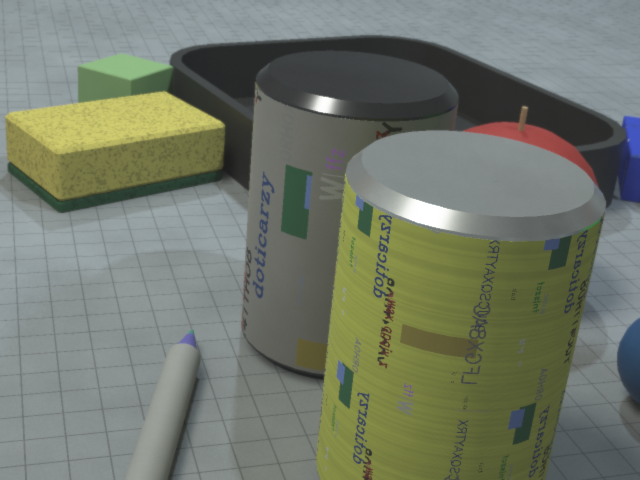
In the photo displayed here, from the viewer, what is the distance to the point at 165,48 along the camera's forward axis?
0.79 m

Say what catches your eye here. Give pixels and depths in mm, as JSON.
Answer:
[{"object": "sponge", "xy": [113, 149], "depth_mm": 501}]

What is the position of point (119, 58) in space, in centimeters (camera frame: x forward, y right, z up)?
(61.1, -12.2, 11.0)

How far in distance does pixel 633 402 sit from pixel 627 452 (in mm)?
34

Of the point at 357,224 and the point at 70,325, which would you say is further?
the point at 70,325

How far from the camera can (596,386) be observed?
39.4cm

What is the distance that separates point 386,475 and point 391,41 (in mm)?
477

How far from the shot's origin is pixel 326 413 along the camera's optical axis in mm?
311

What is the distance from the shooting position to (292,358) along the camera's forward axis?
0.38 meters

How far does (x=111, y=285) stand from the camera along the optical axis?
43.5cm

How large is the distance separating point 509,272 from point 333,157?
99 millimetres

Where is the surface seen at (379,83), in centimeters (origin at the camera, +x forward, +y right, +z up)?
(35.7, 2.1, 5.6)

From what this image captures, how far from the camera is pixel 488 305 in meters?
0.26

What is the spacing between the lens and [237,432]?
1.140ft

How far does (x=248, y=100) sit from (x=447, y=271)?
43.8 centimetres

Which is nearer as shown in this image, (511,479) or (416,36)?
(511,479)

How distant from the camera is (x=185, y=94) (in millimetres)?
598

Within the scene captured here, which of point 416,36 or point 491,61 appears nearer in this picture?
point 491,61
